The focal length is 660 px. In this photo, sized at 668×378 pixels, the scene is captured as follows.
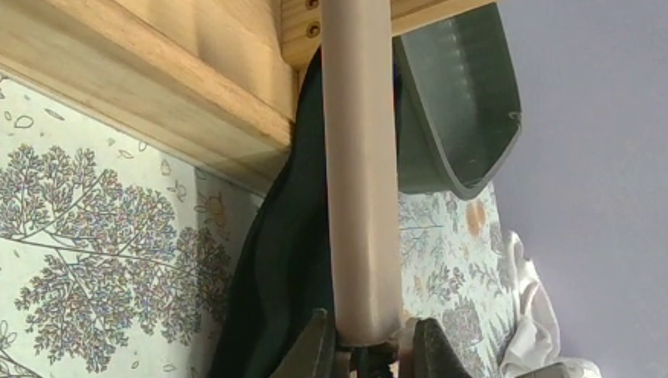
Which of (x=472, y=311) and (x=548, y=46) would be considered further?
(x=548, y=46)

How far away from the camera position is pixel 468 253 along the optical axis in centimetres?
69.0

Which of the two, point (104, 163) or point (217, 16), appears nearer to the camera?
point (104, 163)

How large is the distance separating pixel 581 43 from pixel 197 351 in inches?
28.54

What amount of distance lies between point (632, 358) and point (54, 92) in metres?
0.75

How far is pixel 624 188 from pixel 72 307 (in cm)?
72.9

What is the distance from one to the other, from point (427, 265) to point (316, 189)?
0.926ft

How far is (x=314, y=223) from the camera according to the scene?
12.57 inches

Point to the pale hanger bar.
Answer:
(359, 144)

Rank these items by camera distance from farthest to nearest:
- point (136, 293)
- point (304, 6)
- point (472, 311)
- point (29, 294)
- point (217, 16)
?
point (472, 311)
point (304, 6)
point (217, 16)
point (136, 293)
point (29, 294)

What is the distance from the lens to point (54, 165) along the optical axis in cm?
26.6

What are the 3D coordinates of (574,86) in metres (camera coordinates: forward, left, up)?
(0.856, -0.318, 0.136)

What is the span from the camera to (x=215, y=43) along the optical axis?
368 millimetres

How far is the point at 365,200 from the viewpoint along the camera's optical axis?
0.424ft

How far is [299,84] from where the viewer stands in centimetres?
43.8

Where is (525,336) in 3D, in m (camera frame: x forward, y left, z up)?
(0.767, -0.232, -0.178)

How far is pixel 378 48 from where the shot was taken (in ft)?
0.43

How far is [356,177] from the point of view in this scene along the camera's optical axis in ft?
0.42

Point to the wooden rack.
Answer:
(119,5)
